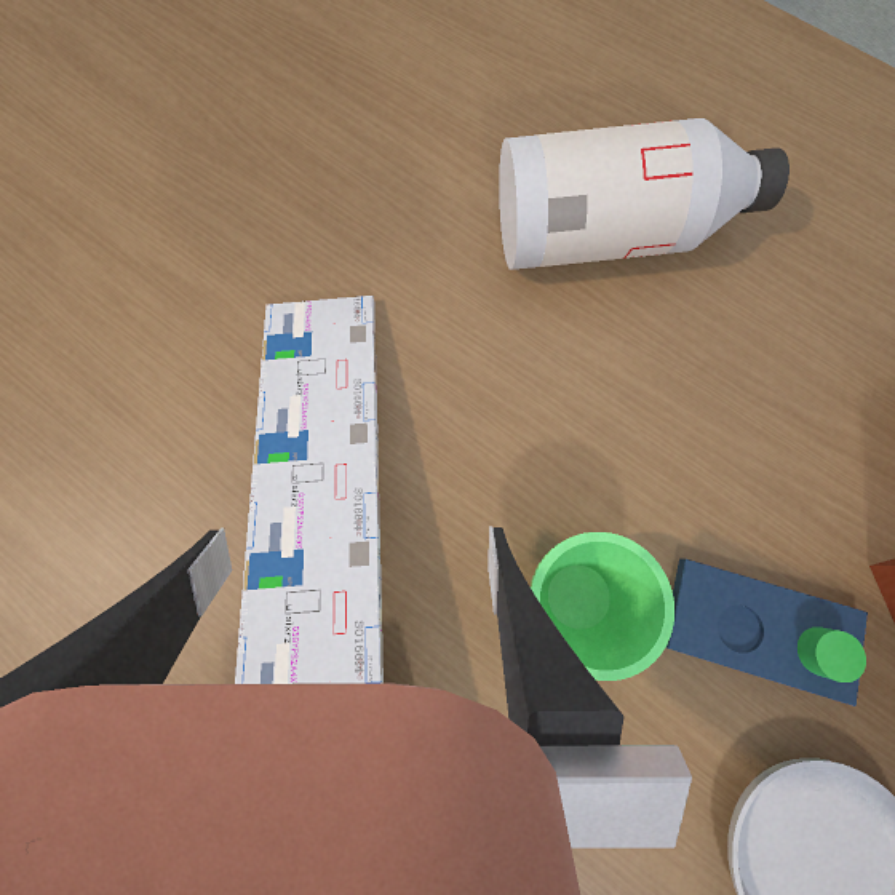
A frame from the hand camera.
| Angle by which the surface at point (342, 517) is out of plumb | 79 degrees |
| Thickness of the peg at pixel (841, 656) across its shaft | 2.2 centimeters |
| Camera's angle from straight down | 12 degrees |
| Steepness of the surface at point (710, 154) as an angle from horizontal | 11 degrees |
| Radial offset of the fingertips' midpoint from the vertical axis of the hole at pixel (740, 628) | 16.8 centimeters |
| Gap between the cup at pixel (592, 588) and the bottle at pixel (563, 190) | 14.3 centimeters |
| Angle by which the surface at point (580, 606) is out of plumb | 90 degrees |
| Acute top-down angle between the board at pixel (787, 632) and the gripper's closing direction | 17 degrees |
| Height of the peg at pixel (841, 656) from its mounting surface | 1.3 centimeters |
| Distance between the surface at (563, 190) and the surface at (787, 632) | 23.8 centimeters |
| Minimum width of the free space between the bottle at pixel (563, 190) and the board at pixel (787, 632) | 16.1 centimeters |
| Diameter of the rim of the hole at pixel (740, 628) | 2.2 centimeters |
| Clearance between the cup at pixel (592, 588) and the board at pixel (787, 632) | 2.2 centimeters |
